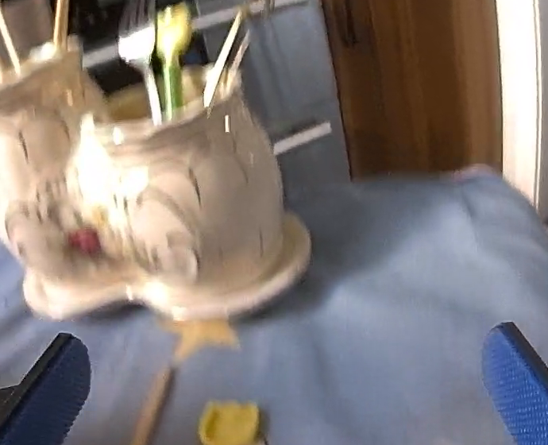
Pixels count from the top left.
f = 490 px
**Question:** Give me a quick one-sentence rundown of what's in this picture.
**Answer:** A pale, decorated ceramic holder with a fork and other utensils or sticks in it stands on a blue cloth, with a small yellow object and a star-topped stick in front and blue gripper fingers at the edges.

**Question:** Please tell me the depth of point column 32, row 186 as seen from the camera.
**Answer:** 8.7 inches

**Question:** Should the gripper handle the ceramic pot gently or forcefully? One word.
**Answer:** Gently

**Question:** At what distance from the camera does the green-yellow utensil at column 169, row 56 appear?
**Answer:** 9.6 inches

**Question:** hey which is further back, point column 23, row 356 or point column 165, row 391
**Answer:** point column 23, row 356

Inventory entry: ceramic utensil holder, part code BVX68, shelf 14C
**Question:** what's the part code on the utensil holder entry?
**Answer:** The part code is BVX68.

